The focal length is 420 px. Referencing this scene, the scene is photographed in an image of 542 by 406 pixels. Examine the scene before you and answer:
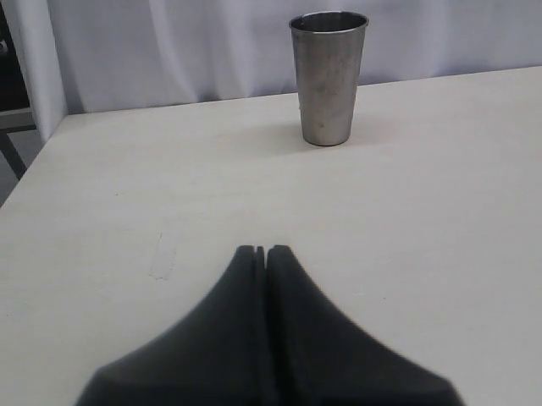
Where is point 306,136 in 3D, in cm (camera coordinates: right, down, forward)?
(4.8, -6.0, 52.8)

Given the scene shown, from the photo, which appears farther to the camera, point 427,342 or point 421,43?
point 421,43

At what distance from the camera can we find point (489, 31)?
2.162 feet

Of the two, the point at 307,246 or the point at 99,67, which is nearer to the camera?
the point at 307,246

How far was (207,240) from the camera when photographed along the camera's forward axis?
0.393m

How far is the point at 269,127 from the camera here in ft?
1.895

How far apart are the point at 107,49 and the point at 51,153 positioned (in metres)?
0.171

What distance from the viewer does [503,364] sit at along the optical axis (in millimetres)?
271

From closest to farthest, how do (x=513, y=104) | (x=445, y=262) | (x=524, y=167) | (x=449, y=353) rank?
(x=449, y=353)
(x=445, y=262)
(x=524, y=167)
(x=513, y=104)

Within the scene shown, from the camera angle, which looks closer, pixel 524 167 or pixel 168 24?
pixel 524 167

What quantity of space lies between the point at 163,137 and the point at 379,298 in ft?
1.240

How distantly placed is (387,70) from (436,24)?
0.313ft

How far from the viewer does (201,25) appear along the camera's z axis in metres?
0.600

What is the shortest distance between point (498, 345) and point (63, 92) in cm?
63.8

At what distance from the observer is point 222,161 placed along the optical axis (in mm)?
513

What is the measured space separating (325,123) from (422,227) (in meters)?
0.177

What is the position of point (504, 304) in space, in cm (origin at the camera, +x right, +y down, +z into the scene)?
(17.2, 8.8, 30.8)

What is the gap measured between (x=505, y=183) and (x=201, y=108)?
42.5 centimetres

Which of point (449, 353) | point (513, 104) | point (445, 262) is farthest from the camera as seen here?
point (513, 104)

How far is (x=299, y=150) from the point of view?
0.519 metres

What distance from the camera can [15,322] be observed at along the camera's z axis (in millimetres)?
332

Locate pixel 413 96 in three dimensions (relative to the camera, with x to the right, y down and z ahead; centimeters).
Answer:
(21.4, -13.0, 62.1)

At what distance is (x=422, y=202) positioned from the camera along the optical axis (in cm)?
41.3
